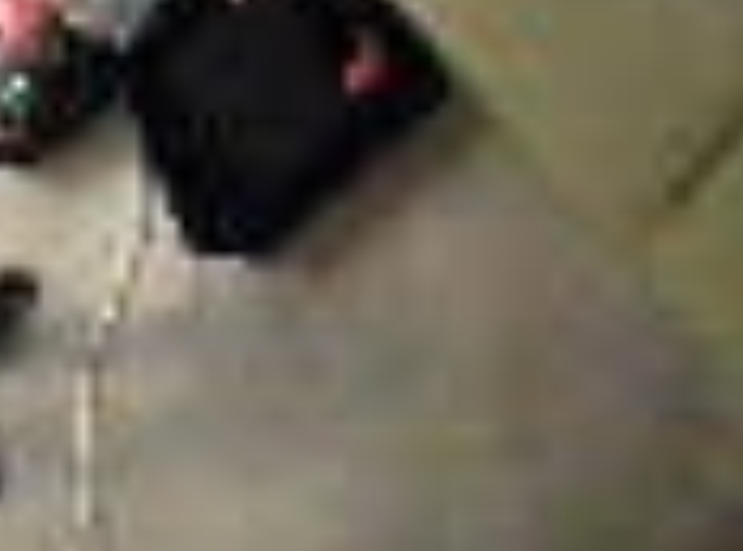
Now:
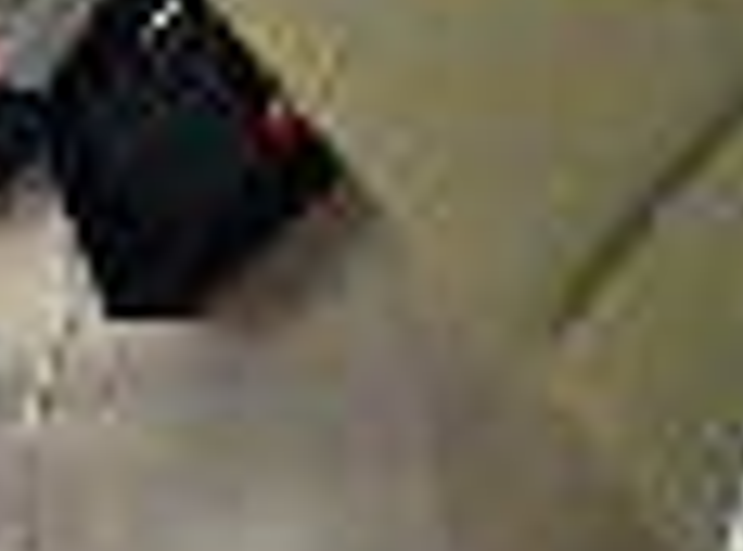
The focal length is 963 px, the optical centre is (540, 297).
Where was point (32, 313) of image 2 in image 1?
[95, 258]
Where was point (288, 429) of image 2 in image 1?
[352, 366]
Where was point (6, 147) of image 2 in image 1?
[81, 97]
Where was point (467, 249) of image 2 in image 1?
[588, 150]
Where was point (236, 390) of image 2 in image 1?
[300, 331]
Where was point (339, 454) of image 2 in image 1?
[405, 383]
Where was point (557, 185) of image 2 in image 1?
[668, 96]
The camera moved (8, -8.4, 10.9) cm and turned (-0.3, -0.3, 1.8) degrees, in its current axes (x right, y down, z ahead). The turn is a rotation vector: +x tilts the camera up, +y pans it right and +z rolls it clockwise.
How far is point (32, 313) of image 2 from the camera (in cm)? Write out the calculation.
Match in image 1: (95, 258)
Lens distortion: too large to triangulate
Depth by eye ≈ 152.9 cm
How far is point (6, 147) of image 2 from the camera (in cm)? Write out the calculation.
Match in image 1: (81, 97)
Lens distortion: too large to triangulate
Depth by eye ≈ 149.8 cm
